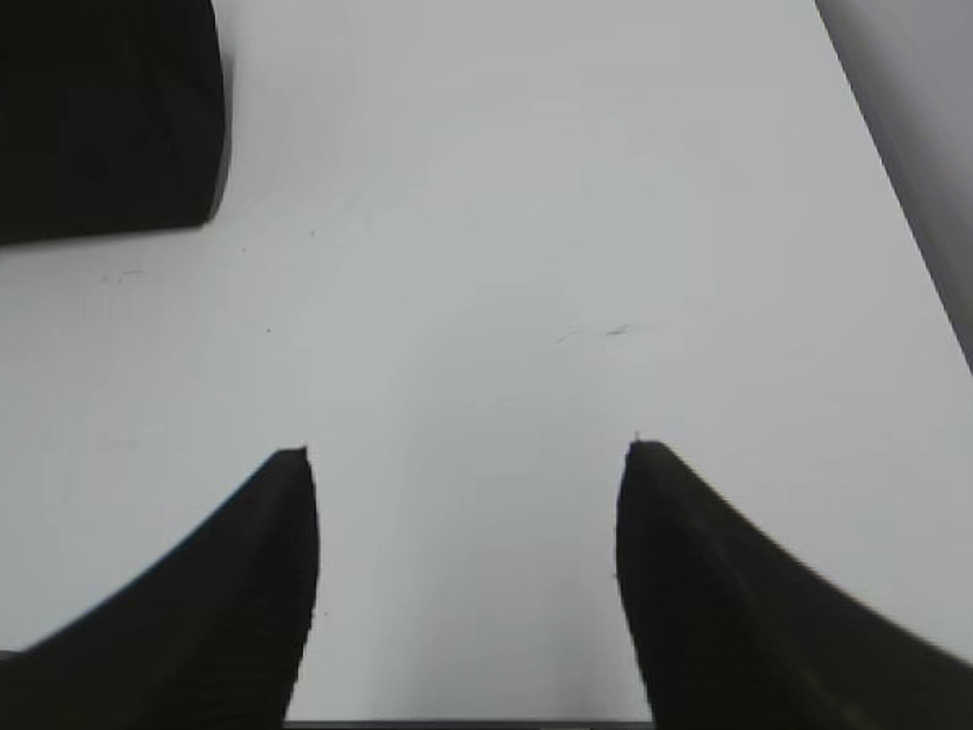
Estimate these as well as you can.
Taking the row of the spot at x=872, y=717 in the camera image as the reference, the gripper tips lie above it.
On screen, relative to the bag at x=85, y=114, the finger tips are lower.
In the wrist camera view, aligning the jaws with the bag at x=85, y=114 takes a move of 173 mm to the left and 16 mm up.
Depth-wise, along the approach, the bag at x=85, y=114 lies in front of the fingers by 288 mm.
